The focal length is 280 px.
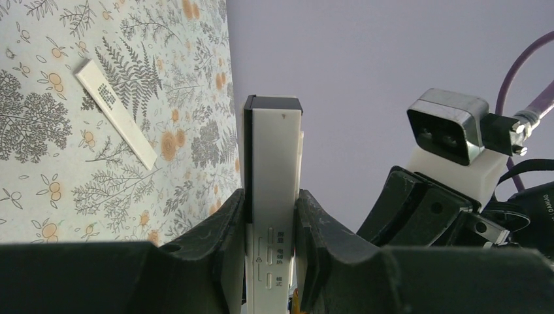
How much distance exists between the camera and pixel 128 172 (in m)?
0.34

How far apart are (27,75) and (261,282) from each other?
0.816 ft

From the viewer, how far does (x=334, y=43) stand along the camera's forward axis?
0.74 m

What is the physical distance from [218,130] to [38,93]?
426 mm

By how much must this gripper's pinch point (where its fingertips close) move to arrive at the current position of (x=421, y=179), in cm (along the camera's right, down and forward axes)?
(10.2, -0.5, 4.5)

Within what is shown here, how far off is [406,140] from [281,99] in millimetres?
736

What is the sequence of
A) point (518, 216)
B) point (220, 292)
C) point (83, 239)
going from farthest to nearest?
1. point (83, 239)
2. point (518, 216)
3. point (220, 292)

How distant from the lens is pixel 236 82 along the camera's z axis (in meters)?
0.80

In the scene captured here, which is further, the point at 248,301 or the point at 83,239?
the point at 83,239

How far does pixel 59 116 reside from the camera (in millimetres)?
251

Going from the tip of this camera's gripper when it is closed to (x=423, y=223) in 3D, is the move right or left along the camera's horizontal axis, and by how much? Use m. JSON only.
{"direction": "right", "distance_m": 0.093}

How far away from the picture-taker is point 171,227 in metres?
0.44

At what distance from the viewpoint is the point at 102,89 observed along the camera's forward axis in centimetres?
29.4

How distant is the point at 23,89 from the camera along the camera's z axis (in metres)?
0.22

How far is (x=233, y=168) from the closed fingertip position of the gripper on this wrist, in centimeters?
62.3

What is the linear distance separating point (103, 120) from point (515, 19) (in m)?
0.88

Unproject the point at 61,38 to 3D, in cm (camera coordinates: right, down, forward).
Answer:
(-19.9, -11.2, 25.5)

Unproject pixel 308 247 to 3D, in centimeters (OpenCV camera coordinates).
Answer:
(0.9, 2.7, 8.6)

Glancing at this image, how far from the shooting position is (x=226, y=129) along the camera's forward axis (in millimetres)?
711

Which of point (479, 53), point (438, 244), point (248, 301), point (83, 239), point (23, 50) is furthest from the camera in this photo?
point (479, 53)

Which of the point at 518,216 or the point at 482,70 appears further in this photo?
the point at 482,70

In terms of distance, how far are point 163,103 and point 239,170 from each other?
16.31 inches

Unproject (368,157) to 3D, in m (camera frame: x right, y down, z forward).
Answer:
(0.252, -0.007, 0.787)

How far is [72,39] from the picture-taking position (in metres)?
0.27

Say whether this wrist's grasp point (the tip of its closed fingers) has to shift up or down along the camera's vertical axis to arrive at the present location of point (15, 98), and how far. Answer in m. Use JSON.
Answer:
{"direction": "up", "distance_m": 0.066}

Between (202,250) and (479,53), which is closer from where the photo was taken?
(202,250)

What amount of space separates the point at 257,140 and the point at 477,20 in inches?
32.35
